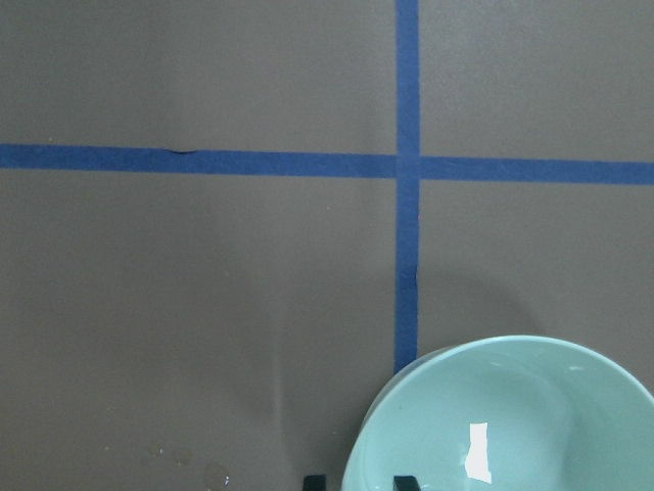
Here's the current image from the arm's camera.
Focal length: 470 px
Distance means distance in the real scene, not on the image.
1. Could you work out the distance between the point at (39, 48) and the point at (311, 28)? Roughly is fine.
From the point at (39, 48) to the point at (311, 28) it is 11 centimeters.
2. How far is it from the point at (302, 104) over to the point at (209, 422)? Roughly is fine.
From the point at (302, 104) to the point at (209, 422) it is 14 centimeters.
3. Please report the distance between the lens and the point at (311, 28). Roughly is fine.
The depth of the point at (311, 28) is 20 centimeters.
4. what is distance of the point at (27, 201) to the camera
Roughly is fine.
Measured from the camera, the point at (27, 201) is 19 centimeters away.
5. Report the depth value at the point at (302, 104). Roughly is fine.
The depth of the point at (302, 104) is 20 centimeters.
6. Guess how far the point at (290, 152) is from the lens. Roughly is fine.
The scene depth at the point at (290, 152) is 20 centimeters.
